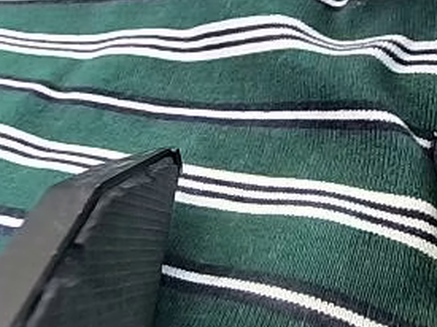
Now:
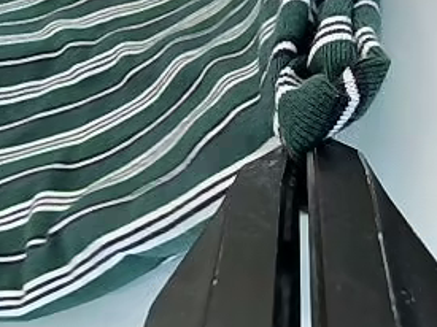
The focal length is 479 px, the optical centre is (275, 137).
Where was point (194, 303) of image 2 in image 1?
on the gripper
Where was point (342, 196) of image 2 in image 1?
on the gripper
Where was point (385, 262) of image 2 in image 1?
on the gripper
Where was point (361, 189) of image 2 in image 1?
on the gripper
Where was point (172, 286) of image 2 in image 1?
on the gripper
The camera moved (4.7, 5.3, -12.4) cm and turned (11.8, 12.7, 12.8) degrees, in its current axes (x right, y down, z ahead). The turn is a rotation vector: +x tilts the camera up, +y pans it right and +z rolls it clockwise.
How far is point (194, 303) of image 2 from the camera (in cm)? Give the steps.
In image 1: it moves with the camera, so can't triangulate
Depth by eye ≈ 6.0 cm
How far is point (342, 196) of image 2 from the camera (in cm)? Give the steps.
In image 1: it moves with the camera, so can't triangulate
Depth by eye ≈ 7.3 cm
